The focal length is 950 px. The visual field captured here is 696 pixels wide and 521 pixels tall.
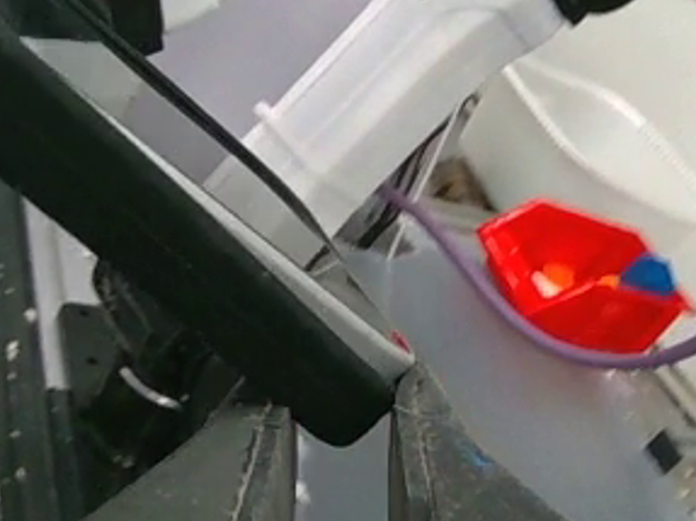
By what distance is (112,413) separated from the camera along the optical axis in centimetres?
50.8

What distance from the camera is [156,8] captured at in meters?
0.285

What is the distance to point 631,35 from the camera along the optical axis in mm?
2754

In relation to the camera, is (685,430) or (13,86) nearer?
(13,86)

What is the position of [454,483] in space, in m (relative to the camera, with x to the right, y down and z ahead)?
(0.010, 0.022, 0.092)

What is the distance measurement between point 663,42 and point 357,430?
109.04 inches

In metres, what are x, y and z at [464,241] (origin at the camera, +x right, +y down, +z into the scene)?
(0.113, -0.019, 0.920)

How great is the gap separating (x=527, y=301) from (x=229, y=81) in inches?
12.51

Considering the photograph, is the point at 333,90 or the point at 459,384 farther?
the point at 459,384

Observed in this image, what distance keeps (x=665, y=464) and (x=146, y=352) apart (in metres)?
0.503

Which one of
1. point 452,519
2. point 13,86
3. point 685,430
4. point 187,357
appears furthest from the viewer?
point 685,430

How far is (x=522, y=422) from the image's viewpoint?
739mm

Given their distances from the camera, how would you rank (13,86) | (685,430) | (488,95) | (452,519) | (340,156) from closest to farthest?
(452,519), (13,86), (340,156), (685,430), (488,95)

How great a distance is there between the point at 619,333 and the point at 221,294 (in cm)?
79.9

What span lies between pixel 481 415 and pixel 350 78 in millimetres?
372

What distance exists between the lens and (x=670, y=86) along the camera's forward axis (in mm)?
2630

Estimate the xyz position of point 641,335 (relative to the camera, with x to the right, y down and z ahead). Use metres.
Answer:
(0.272, 0.070, 0.879)

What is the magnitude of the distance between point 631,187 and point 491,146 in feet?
0.587

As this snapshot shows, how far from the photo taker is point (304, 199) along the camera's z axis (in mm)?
425

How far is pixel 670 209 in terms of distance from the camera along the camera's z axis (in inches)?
44.11

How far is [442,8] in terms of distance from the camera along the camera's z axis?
404mm

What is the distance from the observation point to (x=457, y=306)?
2.688 feet

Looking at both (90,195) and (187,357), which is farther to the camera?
(187,357)
